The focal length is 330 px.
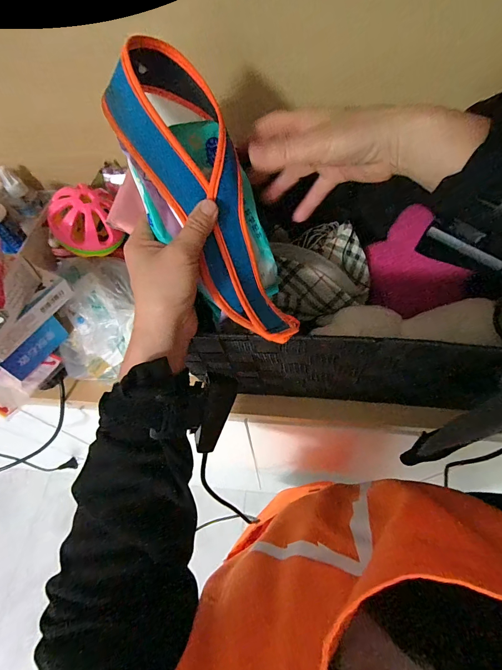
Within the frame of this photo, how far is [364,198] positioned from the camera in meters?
0.507

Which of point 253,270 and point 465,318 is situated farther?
point 465,318

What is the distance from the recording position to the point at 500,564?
18.4 cm

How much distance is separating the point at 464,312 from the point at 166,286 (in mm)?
333

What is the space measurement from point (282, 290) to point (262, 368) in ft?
0.536

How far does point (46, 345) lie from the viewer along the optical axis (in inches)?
17.82

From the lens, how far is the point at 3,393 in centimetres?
43.4

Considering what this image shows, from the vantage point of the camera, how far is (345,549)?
9.52 inches

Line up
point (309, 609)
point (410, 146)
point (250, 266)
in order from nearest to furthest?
point (309, 609) → point (410, 146) → point (250, 266)

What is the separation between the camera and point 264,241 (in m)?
0.341

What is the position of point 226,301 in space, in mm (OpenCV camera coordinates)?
(-23, -31, 308)

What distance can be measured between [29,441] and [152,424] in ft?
2.393

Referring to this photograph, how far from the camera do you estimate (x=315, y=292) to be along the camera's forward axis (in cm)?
47.9

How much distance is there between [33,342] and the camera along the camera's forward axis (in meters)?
0.432

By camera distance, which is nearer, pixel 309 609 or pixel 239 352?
pixel 309 609

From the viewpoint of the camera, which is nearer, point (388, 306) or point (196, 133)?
point (196, 133)

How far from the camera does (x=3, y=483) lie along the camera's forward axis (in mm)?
1286

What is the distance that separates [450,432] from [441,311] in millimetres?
139

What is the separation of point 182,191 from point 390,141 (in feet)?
0.555

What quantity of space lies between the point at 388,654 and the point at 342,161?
33.0 cm

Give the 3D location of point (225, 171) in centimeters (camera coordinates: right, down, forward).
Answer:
(-2.2, -14.4, 29.4)

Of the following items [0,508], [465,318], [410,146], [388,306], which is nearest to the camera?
[410,146]

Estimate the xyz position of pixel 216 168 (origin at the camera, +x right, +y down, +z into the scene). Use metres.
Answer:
(-0.030, -0.143, 0.286)
